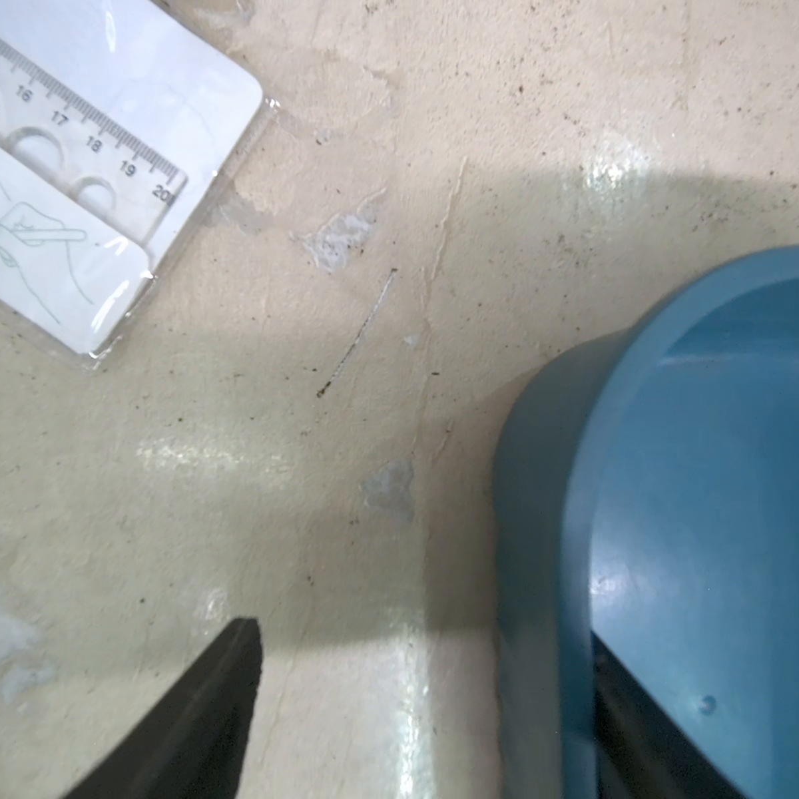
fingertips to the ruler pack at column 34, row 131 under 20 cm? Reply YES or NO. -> YES
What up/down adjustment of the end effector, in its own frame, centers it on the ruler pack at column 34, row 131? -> 9.1 cm up
